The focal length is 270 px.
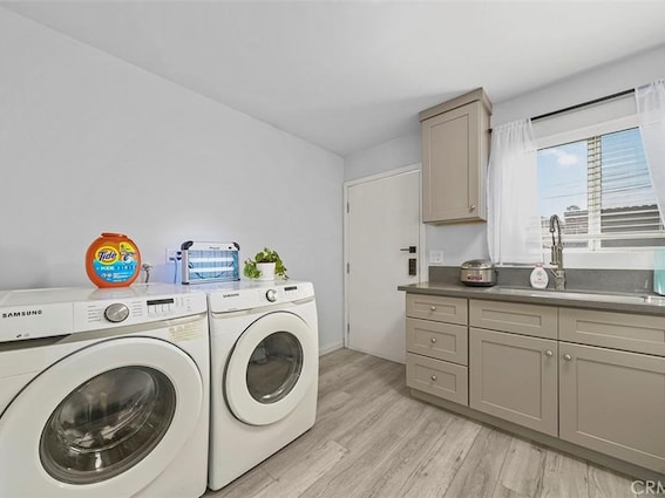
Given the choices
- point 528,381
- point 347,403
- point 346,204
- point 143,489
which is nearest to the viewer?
point 143,489

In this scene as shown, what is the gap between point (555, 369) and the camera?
4.94ft

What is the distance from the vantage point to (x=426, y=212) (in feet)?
7.50

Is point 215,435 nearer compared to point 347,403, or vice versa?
point 215,435

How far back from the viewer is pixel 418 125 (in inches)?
99.9

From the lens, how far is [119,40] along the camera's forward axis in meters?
1.47

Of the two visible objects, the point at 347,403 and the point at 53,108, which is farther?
the point at 347,403

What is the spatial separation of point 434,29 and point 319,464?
240 centimetres

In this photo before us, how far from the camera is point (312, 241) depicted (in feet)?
9.41

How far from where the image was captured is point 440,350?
75.6 inches

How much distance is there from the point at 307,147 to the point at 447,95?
54.3 inches

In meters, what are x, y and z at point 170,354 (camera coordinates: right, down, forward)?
(-0.63, 0.41, 1.01)

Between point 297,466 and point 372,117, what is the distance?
2570 millimetres

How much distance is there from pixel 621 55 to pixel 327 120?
194 centimetres

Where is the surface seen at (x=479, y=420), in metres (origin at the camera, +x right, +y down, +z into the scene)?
(0.97, 1.14, 1.80)

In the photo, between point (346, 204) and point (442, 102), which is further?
point (346, 204)

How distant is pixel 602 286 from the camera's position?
176 cm

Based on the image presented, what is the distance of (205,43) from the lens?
4.96 feet

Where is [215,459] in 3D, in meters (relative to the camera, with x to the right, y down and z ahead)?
(-0.54, 0.97, 1.20)

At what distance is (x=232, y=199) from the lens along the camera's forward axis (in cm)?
218

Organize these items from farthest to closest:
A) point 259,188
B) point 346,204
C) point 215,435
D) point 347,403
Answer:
point 346,204
point 259,188
point 347,403
point 215,435

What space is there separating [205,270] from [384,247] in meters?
1.78

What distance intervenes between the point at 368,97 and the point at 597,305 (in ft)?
6.32
